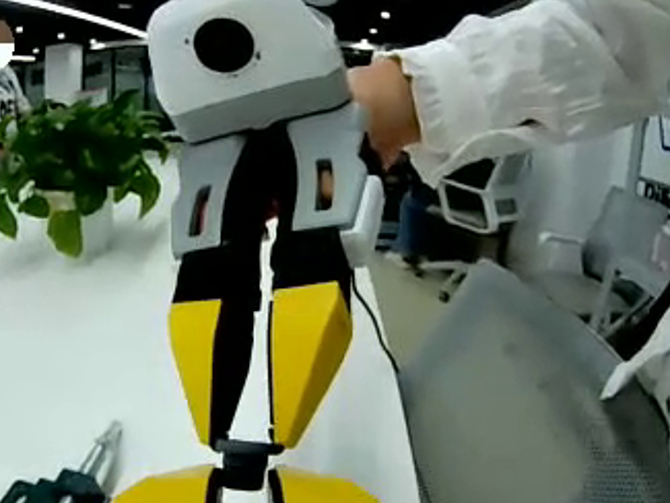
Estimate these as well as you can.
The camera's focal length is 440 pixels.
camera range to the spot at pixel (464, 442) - 0.34 m
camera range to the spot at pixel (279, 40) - 0.15 m
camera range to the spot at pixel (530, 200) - 2.55 m
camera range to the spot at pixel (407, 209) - 2.80 m
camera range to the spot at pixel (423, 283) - 2.56 m
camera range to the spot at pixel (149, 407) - 0.37 m
